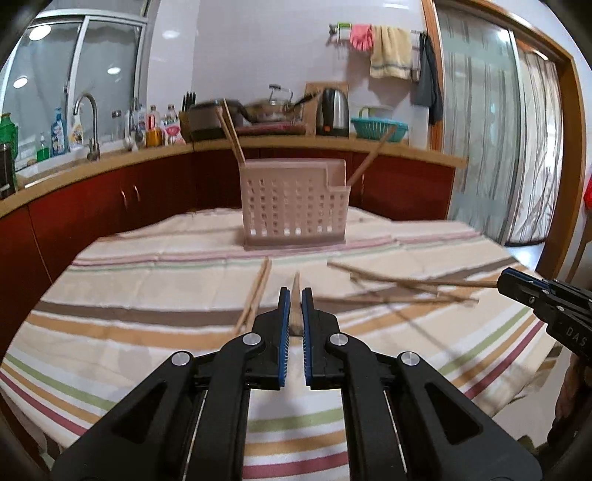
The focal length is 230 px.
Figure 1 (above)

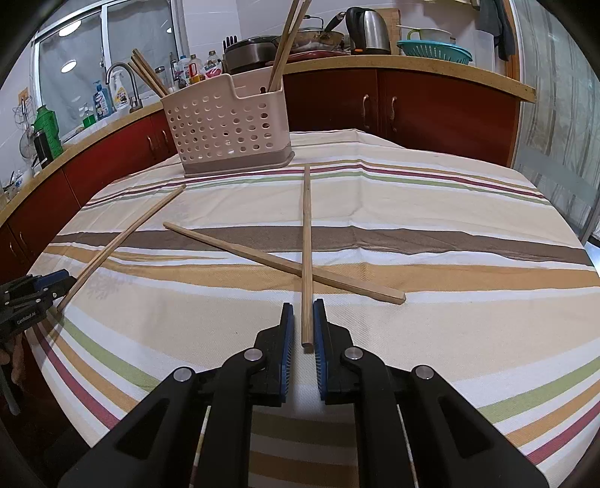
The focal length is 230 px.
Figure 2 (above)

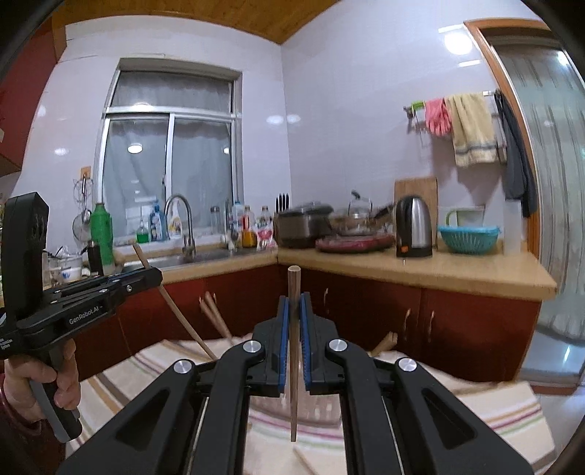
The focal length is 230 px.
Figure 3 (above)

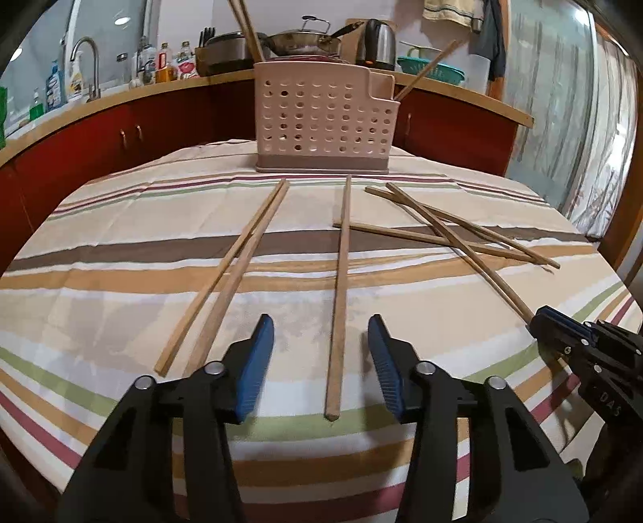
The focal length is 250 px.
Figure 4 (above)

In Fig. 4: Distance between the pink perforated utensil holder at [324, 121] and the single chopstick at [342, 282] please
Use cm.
21.2
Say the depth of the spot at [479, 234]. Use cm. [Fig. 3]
59.6
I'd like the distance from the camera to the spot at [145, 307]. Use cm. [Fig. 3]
71.8
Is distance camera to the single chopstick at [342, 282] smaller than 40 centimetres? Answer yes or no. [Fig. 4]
yes
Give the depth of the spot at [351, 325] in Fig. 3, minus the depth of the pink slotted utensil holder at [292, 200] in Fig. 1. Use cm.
42.4
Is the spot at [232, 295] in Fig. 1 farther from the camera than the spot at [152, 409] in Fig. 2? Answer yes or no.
yes
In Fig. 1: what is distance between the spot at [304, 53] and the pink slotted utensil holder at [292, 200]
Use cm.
129.6
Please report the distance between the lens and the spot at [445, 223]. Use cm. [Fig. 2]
17.3
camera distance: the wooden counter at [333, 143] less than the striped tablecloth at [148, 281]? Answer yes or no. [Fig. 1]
no
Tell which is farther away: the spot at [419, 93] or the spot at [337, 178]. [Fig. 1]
spot at [419, 93]
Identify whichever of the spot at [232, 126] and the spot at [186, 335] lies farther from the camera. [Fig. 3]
spot at [232, 126]
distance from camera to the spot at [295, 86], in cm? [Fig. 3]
165.1
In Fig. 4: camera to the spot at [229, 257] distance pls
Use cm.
17.1
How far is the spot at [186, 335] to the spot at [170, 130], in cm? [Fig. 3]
137.8
